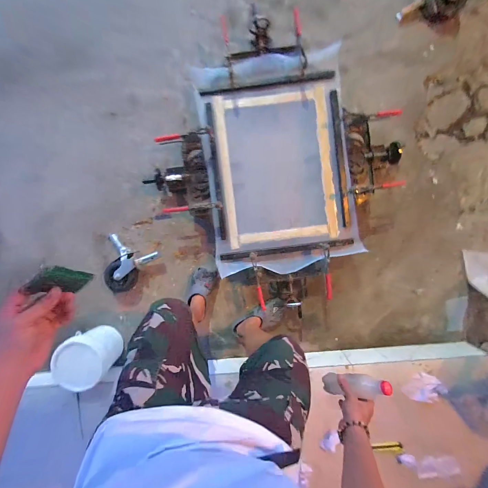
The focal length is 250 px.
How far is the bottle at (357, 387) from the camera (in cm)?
64.5
